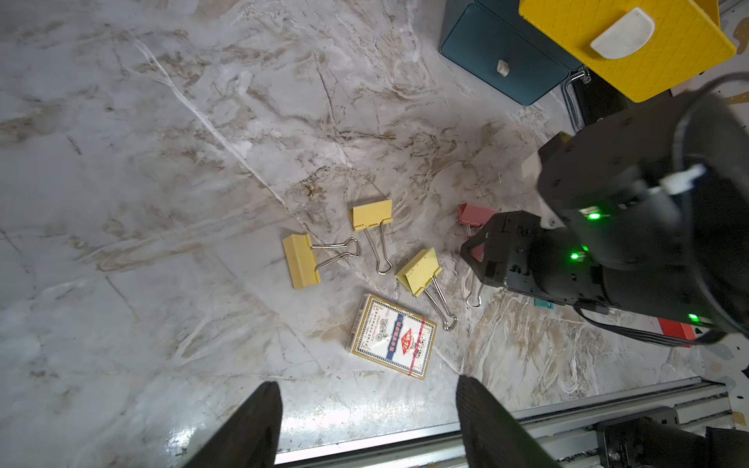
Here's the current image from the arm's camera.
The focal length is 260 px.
Prompt: From the wrist camera, does the pale yellow binder clip at pixel (419, 272) show up left or right of the gripper?
Response: Right.

Prompt: In this picture, how far from the camera is the pale yellow binder clip at pixel (419, 272)? In centimeters, please. A rough figure will do.
Response: 30 centimeters.

